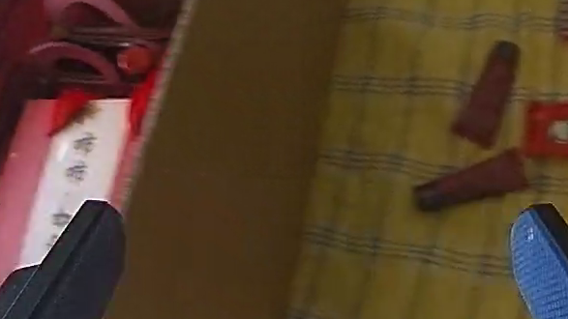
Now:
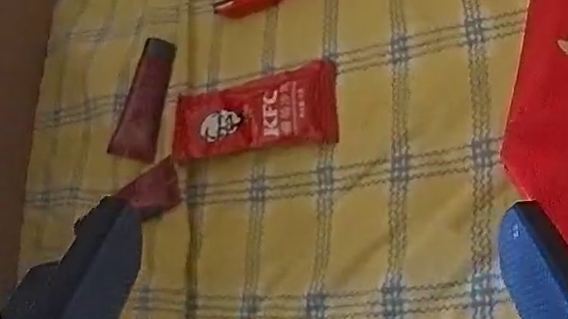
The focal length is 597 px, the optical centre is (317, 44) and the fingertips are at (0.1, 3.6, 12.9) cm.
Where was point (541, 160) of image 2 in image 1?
out of view
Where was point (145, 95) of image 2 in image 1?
[496, 90]
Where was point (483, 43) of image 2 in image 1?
out of view
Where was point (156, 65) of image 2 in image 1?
[507, 66]
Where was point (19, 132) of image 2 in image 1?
[323, 89]
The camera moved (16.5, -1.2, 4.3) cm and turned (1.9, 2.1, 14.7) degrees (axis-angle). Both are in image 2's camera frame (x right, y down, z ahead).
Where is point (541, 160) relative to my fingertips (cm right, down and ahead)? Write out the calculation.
Same point in image 1: out of view, so can't triangulate
Depth ≈ 15.9 cm
Right of the camera ≈ 6.4 cm
Down from the camera ≈ 3.3 cm
From the fingertips = (right, down, depth) - fingertips = (6.4, 3.3, 15.9) - (0.1, 3.6, 12.9) = (6.3, -0.3, 3.0) cm
Between the fingers? no
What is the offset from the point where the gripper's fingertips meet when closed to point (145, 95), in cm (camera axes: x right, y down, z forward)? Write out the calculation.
Same point in image 1: (496, 90)
Lens distortion: small
Without the rotation = (496, 90) rotated by (-1.9, -2.1, -14.7) degrees = (481, 65)
Shift in x = 481 - 145 = 336 px
Pixels from centre = 481 - 317 = 164 px
Depth = (focal length * move right - pixels from centre * move ahead) / shift = (597 * 16.5 - 164 * 4.3) / 336 = (9850.5 - 705.2) / 336 = 9145.3 / 336 = 27.2 cm
Right of the camera ≈ -8.1 cm
Down from the camera ≈ 2.4 cm
From the fingertips = (right, down, depth) - fingertips = (-8.1, 2.4, 27.2) - (0.1, 3.6, 12.9) = (-8.2, -1.2, 14.3) cm
Between the fingers? no
